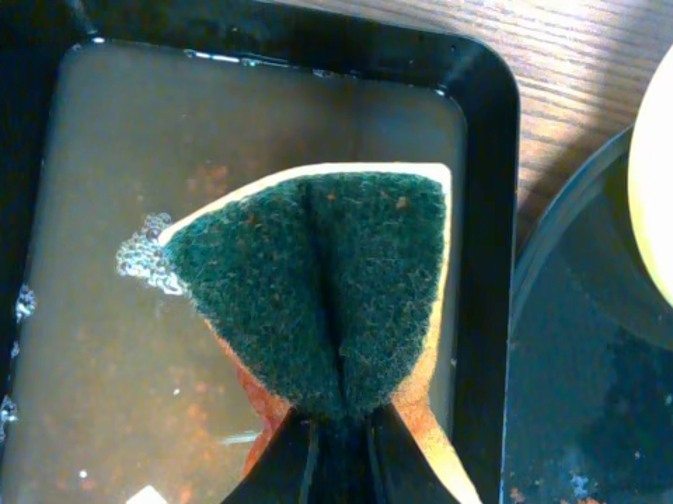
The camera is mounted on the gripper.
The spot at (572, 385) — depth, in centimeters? 20.5 cm.
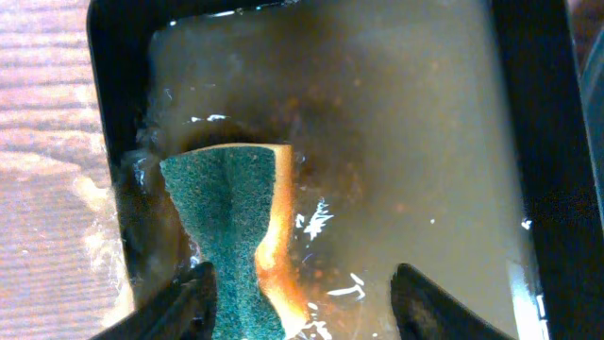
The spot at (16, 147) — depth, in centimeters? 15.7 cm.
